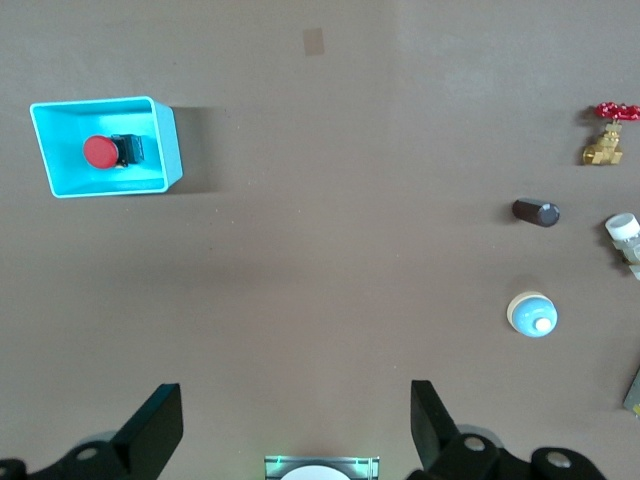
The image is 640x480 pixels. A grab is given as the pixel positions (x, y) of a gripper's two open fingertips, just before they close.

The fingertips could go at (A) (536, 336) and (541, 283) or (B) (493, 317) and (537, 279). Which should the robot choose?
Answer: A

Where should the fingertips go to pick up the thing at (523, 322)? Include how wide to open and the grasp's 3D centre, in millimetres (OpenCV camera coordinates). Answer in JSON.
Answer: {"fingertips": [[507, 330], [551, 292]], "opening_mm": 82, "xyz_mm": [299, 98, 560]}

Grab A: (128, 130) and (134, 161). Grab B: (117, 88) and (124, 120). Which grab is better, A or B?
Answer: B

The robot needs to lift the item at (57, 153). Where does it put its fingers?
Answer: [[103, 92], [108, 117]]

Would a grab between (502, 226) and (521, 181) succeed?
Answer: No

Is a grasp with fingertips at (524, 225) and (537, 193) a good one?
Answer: Yes

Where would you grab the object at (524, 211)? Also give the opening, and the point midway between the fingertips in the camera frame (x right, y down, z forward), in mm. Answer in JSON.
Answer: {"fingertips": [[525, 229], [546, 192]], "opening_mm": 52, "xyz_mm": [272, -42, 493]}

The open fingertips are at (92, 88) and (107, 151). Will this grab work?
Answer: No

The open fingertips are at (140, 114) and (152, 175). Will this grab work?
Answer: No

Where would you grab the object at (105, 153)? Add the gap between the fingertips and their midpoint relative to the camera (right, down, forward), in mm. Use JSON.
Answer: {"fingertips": [[106, 126], [118, 174]], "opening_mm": 58, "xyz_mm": [-256, -114, 469]}

